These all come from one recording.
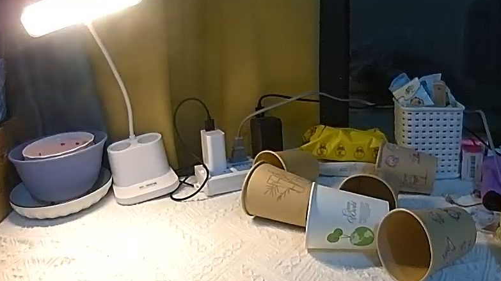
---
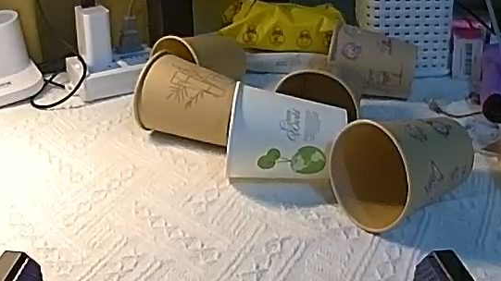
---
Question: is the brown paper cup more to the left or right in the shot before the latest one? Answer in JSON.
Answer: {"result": "right"}

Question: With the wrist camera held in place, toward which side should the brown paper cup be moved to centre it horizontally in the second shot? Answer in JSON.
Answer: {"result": "left"}

